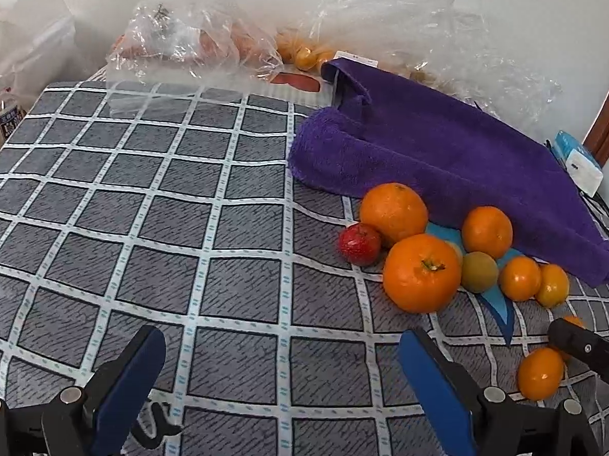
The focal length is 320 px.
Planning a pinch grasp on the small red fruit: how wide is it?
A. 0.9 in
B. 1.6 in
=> A
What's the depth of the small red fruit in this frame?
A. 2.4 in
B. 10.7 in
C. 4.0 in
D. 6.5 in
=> D
